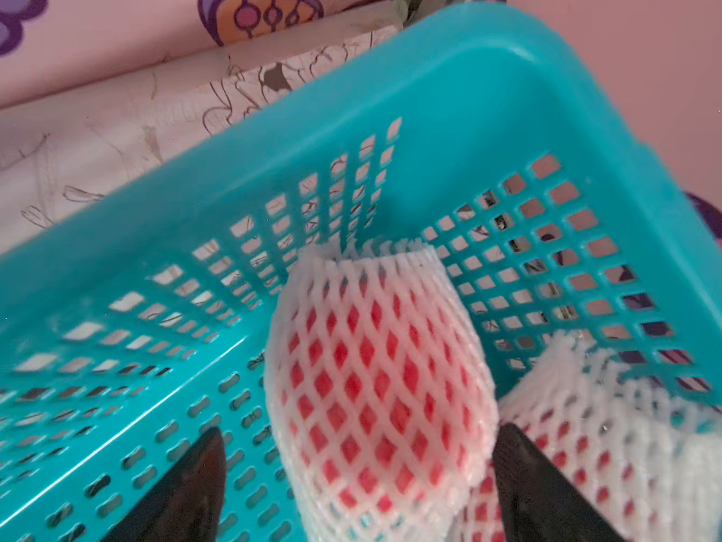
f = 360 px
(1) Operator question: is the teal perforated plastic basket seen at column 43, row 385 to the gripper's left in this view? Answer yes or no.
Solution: yes
